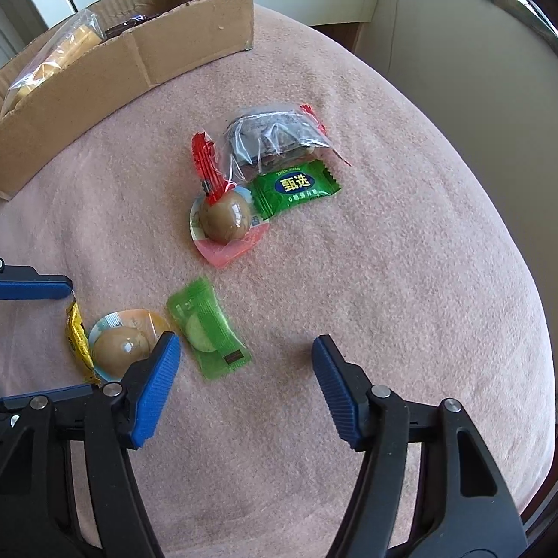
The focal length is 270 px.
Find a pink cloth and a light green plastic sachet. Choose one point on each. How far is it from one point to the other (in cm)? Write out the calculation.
Pink cloth: at (391, 265), depth ≈ 12.6 cm
Light green plastic sachet: at (208, 329), depth ≈ 12.0 cm
Offset in the image plane ≈ 10.0 cm
Depth offset = 12.6 − 12.0 = 0.6 cm
Distance = √(offset in the image plane² + depth offset²) = √(10.0² + 0.6²) = 10.0 cm
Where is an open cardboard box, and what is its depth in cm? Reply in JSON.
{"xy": [78, 74], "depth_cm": 10.3}
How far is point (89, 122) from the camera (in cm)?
14.7
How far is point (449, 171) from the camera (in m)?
0.14
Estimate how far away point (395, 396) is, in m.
0.07
